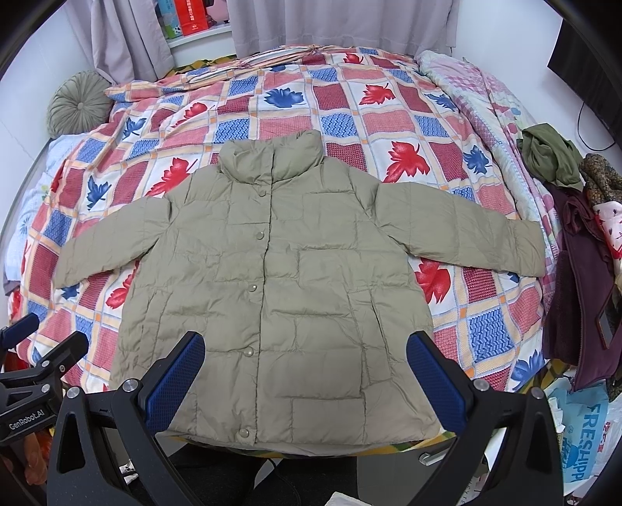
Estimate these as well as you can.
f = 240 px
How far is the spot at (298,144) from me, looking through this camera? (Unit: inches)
From the lens, the spot at (298,144) is about 18.2 inches away.
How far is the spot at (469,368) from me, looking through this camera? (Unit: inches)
From the lens, the spot at (469,368) is about 11.9 inches away.
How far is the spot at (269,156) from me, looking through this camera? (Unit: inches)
From the lens, the spot at (269,156) is about 18.7 inches away.
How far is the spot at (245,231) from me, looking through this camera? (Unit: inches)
From the lens, the spot at (245,231) is about 17.3 inches away.
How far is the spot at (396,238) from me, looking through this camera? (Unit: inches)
From the lens, the spot at (396,238) is about 15.9 inches away.
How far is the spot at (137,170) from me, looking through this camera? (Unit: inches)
From the lens, the spot at (137,170) is about 20.7 inches away.
